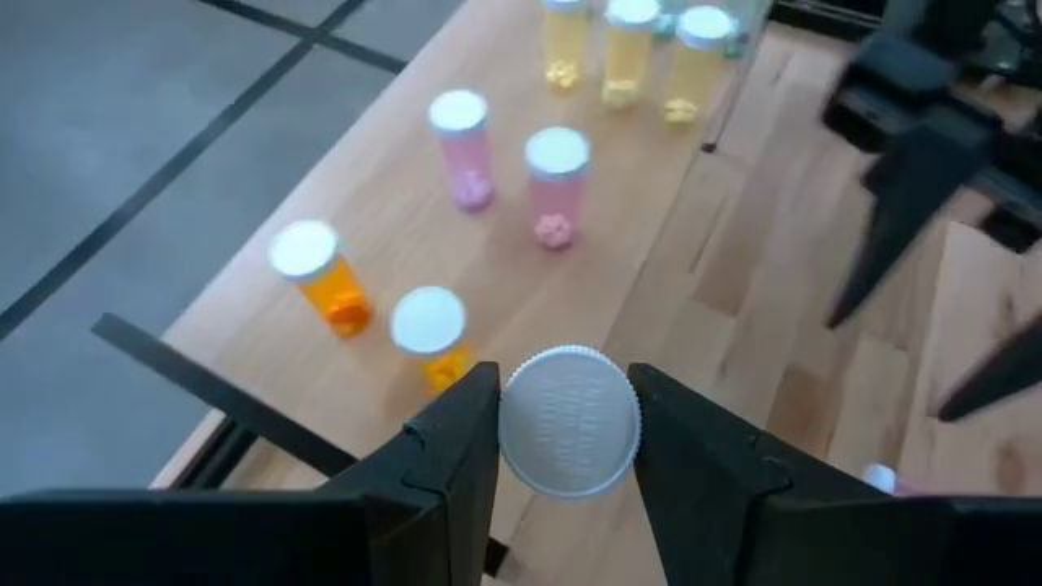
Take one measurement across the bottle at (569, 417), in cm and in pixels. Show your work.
Physical size ≈ 2.7 cm
Opposite edges: (569, 345), (569, 497)
Size in the image = 497 − 345 = 152 px
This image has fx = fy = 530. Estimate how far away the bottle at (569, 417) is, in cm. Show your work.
Depth = focal length × physical size ÷ size in the image = 530 × 2.7 ÷ 152 = 9.4 cm
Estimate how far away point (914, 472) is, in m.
0.353
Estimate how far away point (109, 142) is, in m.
1.697
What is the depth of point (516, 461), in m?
0.094
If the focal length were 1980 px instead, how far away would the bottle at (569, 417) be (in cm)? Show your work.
Depth = focal length × physical size ÷ size in the image = 1980 × 2.7 ÷ 152 = 35.2 cm
